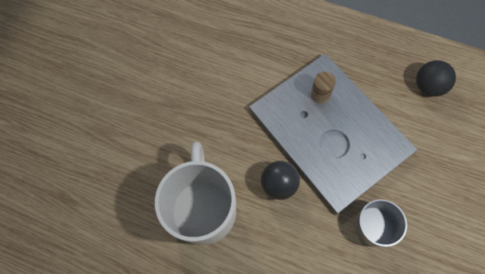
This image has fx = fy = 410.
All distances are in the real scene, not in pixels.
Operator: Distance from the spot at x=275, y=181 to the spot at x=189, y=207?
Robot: 0.102 metres
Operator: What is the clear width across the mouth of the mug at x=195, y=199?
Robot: 0.070 metres
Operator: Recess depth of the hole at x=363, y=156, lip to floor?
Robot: 0.004 metres
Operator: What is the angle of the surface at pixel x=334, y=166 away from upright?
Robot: 90 deg
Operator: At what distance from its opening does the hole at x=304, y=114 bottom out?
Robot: 0.006 metres
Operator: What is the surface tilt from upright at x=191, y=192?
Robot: 90 deg
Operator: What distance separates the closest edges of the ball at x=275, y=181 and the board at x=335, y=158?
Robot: 0.009 metres
